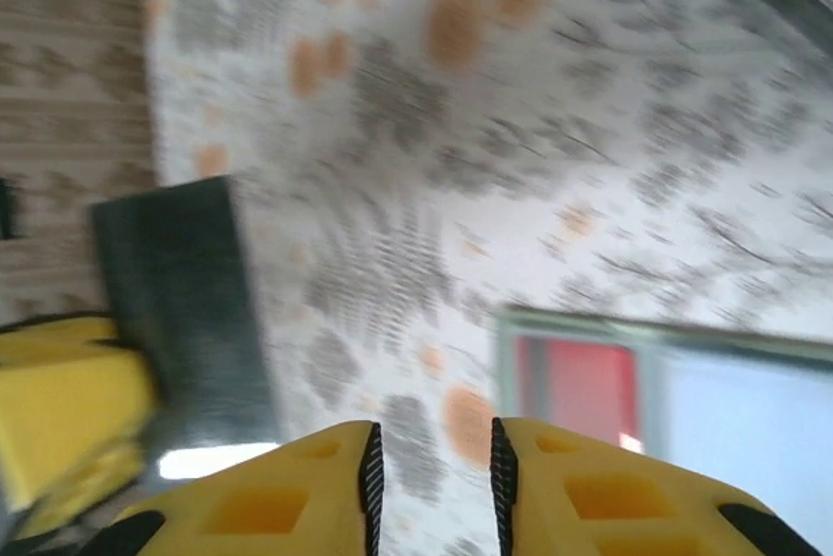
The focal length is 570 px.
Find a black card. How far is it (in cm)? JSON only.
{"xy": [182, 302], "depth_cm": 13.4}
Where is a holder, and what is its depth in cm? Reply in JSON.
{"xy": [716, 387], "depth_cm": 18.3}
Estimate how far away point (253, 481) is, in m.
0.071
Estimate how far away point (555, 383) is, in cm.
22.8
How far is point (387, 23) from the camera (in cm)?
30.3
